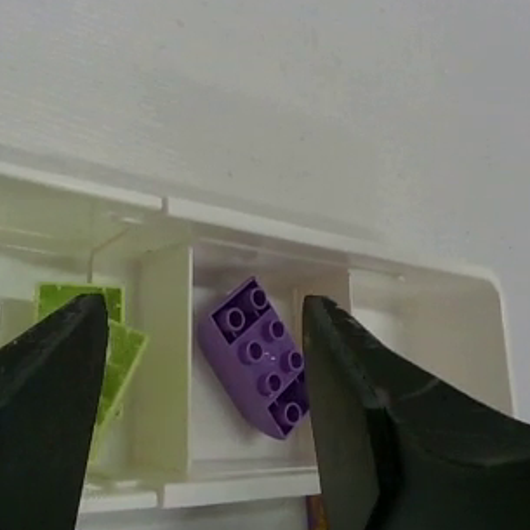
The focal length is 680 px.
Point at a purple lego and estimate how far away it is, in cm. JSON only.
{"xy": [245, 343], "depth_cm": 28.2}
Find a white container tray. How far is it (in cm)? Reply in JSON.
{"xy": [14, 230], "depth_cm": 23.7}
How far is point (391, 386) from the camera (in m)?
0.092
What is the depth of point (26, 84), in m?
0.276
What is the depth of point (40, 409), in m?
0.098
